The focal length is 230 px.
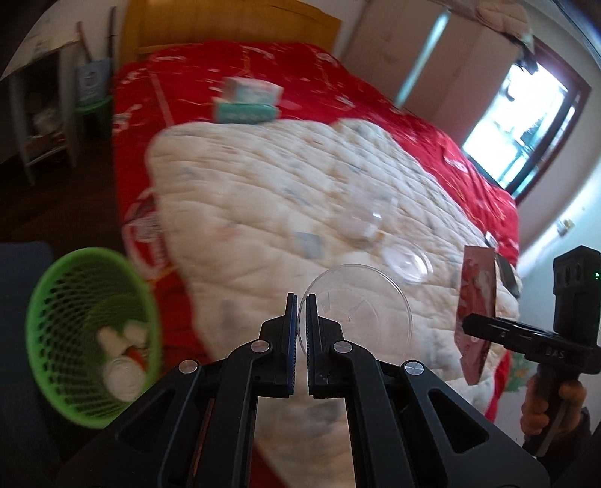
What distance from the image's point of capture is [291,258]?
0.839ft

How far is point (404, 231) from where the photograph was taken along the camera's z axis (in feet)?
1.306

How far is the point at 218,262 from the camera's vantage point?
23.2 centimetres

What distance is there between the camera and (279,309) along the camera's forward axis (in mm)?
214

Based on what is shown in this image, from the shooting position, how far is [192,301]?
0.230 m

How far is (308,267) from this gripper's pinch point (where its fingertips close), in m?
0.126

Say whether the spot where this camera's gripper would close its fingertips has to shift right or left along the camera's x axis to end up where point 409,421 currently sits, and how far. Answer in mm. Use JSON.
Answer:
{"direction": "right", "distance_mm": 33}

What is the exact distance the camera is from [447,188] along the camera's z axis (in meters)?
0.683

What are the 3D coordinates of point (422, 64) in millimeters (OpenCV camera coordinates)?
(1055, -1570, 1374)

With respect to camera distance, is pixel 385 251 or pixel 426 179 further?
pixel 426 179

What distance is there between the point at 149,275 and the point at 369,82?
2.377 metres

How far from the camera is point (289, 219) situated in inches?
11.58

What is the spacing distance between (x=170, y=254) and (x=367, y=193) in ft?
1.173

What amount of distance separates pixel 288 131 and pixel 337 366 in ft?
1.690

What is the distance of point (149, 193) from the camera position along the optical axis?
0.330m

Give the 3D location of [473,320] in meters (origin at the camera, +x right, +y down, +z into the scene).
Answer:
(0.139, 0.063, 0.141)

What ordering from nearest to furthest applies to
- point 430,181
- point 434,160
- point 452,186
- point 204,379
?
point 204,379 < point 430,181 < point 452,186 < point 434,160

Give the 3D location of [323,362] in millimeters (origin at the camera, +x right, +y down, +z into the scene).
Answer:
(7, 42, 73)

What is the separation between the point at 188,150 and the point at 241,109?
20.1 centimetres

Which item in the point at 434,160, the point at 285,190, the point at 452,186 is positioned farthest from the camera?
the point at 434,160

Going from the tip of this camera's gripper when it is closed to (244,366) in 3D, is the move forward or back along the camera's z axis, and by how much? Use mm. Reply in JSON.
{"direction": "back", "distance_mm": 65}

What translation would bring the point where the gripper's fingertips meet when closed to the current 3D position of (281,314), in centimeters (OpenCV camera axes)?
(-2.0, 3.4, 8.2)

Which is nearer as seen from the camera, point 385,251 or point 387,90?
point 385,251

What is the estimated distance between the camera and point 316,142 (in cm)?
49.8

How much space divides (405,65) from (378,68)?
276 mm

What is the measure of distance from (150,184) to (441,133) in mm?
1552

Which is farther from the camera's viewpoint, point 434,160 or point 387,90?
point 387,90
